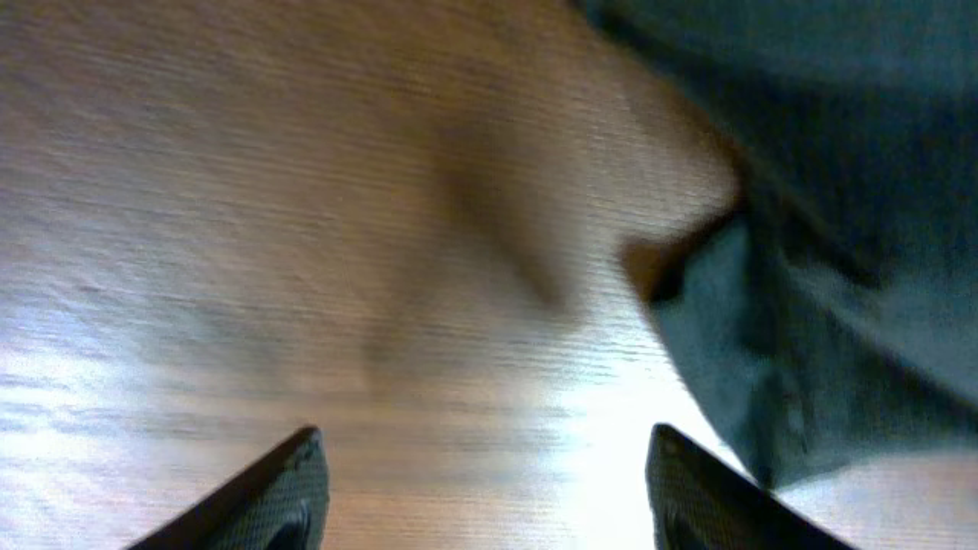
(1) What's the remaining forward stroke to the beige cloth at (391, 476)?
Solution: I can't find the beige cloth in this picture.
